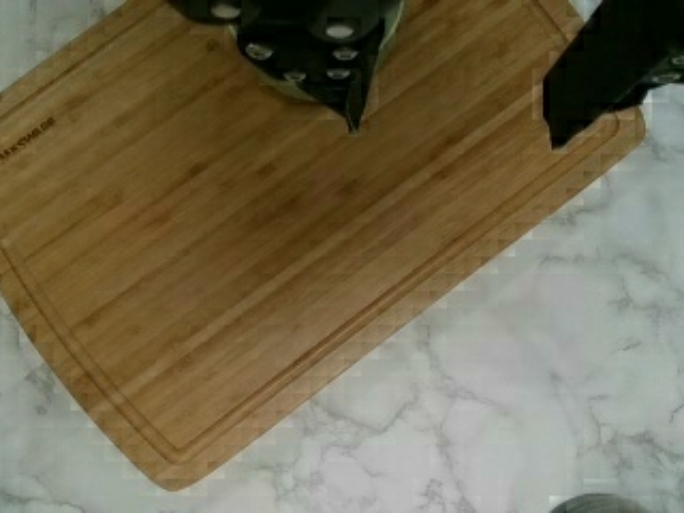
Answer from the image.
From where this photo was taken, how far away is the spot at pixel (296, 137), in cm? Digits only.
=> 44.5
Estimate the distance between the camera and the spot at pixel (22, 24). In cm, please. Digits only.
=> 47.2
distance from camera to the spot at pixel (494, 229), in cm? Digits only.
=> 44.2
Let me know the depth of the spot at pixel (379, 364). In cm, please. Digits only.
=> 44.2
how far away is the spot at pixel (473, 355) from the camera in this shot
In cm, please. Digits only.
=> 44.2
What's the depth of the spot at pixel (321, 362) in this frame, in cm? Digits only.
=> 43.0
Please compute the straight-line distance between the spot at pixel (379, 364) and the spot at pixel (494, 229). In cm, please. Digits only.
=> 11.8
